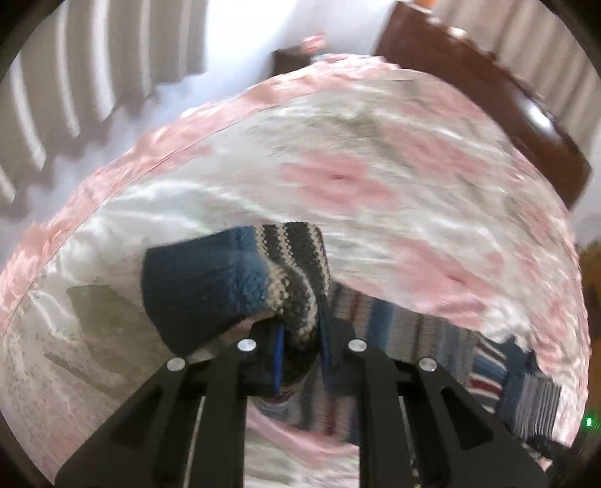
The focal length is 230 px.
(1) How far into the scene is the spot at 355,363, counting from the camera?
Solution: 69 millimeters.
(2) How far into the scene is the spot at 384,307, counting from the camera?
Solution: 238 millimeters.
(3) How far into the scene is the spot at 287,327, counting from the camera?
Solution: 92 millimeters.
